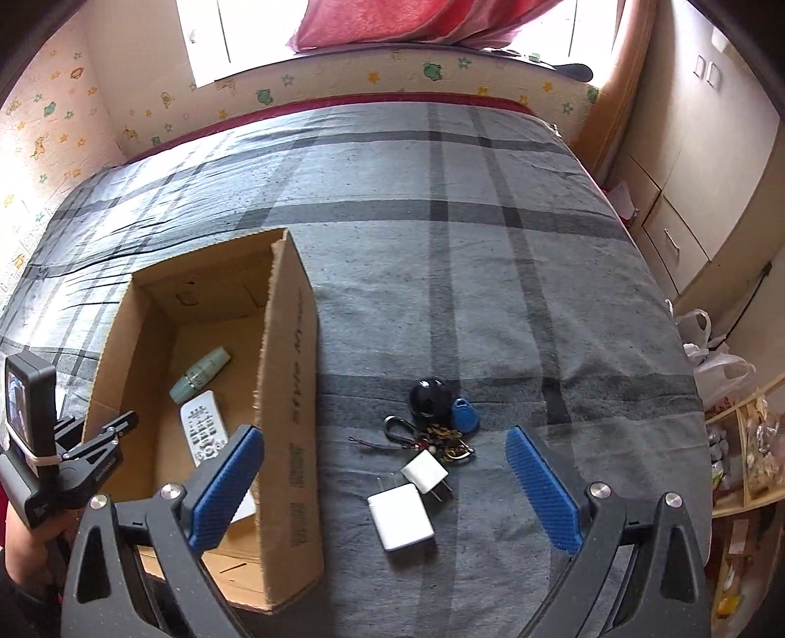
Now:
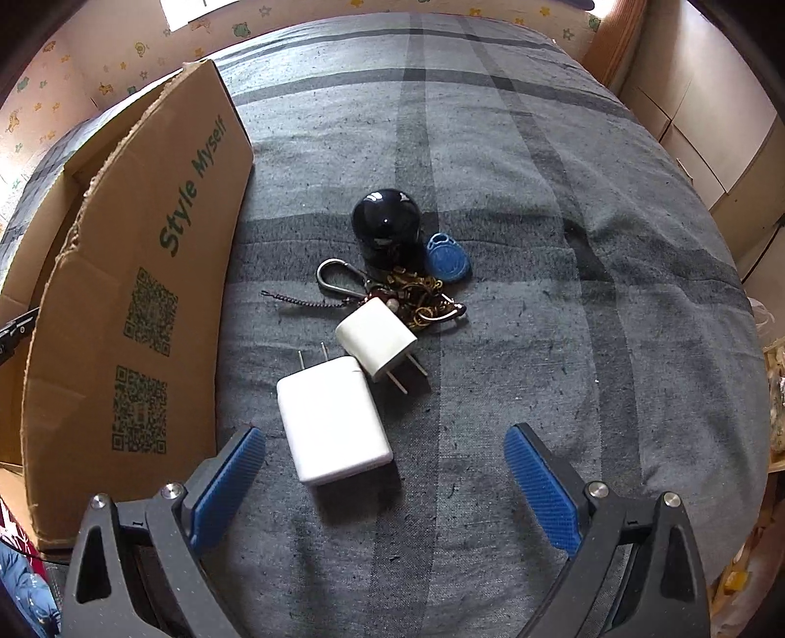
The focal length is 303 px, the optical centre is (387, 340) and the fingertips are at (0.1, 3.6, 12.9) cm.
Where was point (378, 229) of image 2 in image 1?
[425, 406]
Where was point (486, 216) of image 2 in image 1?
[491, 382]
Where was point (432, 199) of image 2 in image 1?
[456, 368]
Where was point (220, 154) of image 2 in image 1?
[303, 324]
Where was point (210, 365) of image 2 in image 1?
[315, 482]
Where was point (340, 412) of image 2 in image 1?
[407, 514]
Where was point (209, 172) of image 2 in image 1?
[302, 345]
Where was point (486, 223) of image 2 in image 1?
[491, 388]
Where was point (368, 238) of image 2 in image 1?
[418, 411]
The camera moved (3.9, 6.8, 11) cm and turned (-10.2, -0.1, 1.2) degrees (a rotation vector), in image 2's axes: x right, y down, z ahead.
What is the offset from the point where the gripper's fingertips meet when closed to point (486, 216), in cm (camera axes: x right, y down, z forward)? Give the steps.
In image 1: (491, 382)
Lens distortion: too large to triangulate
Estimated depth ≈ 17.7 cm
Right of the camera ≈ 6.5 cm
Down from the camera ≈ -8.1 cm
Offset = (right, down, depth) − fingertips = (6.5, -8.1, 17.7) − (0.1, 3.6, 12.9) = (6.4, -11.7, 4.8) cm
Would closing now pinch that exact spot? no
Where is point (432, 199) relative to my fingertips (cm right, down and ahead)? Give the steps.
In image 1: (456, 368)
Lens distortion: too large to triangulate
Estimated depth ≈ 18.5 cm
Right of the camera ≈ 3.0 cm
Down from the camera ≈ -9.4 cm
Offset = (right, down, depth) − fingertips = (3.0, -9.4, 18.5) − (0.1, 3.6, 12.9) = (2.9, -13.0, 5.6) cm
Would closing now pinch that exact spot? no
